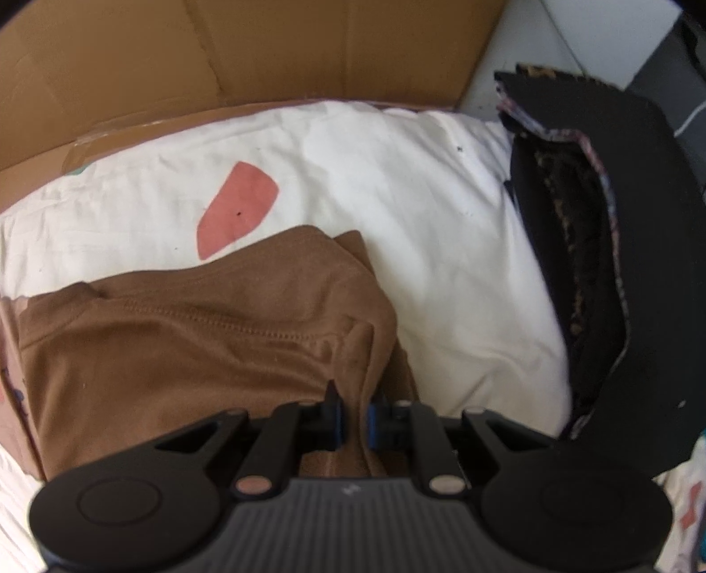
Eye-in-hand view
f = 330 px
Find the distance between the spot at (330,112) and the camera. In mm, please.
around 255mm
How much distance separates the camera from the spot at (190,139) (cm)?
around 25.0cm
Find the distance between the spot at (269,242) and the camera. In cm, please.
around 18.7cm
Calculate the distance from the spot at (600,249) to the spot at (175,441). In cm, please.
around 20.3cm
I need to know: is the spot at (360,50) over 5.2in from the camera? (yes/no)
yes
